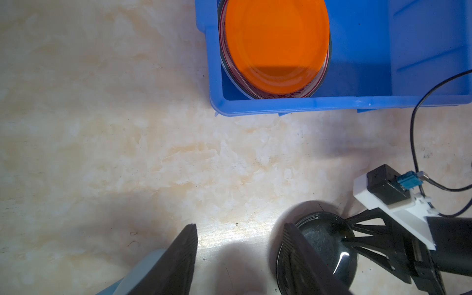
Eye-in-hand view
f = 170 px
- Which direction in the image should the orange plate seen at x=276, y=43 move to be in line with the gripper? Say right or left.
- left
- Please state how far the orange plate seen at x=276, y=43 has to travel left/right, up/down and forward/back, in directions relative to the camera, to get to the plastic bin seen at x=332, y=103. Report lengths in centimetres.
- 4.6 centimeters to the right, then 9.6 centimeters down, then 6.3 centimeters back
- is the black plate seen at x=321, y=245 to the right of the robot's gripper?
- yep
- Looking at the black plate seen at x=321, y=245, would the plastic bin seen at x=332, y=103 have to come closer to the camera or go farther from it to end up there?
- farther
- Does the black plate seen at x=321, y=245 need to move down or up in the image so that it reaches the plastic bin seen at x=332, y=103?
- up
